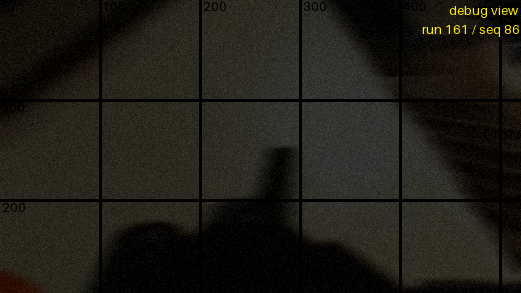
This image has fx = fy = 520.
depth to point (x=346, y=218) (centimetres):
59
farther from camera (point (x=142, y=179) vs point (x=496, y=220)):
point (x=496, y=220)
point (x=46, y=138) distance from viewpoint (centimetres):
52
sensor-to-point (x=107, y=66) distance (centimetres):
52
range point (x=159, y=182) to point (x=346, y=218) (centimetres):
21
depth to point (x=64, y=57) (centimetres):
58
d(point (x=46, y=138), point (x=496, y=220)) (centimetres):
64
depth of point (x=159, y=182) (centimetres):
55
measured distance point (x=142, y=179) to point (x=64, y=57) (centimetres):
16
